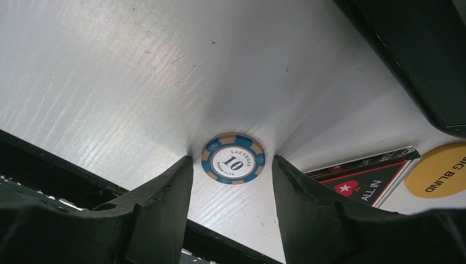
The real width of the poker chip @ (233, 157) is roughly 39 millimeters.
